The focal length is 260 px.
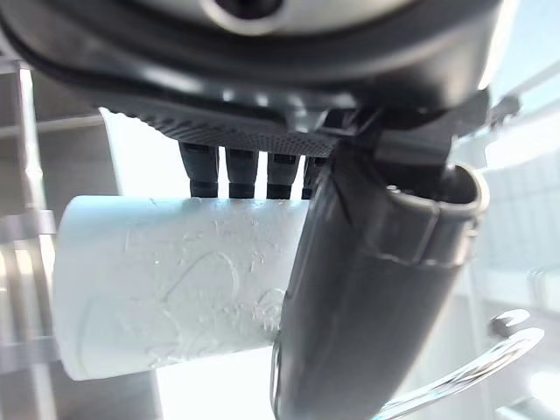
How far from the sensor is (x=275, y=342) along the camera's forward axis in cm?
8.8

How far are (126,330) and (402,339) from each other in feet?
0.268

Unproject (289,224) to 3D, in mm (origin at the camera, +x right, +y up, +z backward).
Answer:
(-1, -2, -99)

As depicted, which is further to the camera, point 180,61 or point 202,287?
point 202,287

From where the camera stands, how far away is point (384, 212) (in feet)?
0.163

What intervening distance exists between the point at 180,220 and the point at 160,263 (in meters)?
0.016

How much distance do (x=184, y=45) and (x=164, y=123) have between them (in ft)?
0.094

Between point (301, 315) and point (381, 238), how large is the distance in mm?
30

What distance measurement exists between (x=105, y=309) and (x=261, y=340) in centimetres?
5.1

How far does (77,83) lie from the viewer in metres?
0.052

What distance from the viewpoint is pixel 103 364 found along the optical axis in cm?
8.4

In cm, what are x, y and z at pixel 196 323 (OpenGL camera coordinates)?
(-3.2, -3.4, -8.8)

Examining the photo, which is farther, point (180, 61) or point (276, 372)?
point (276, 372)

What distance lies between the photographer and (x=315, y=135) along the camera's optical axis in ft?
0.210

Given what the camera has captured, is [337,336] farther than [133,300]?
No

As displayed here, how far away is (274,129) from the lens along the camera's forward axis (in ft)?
0.213

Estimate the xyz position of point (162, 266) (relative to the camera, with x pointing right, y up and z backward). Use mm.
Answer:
(-44, -16, -90)

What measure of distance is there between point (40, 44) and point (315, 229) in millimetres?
61

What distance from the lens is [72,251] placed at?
8.7 cm

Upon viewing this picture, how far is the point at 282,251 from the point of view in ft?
0.317

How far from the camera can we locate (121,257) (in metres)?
0.088
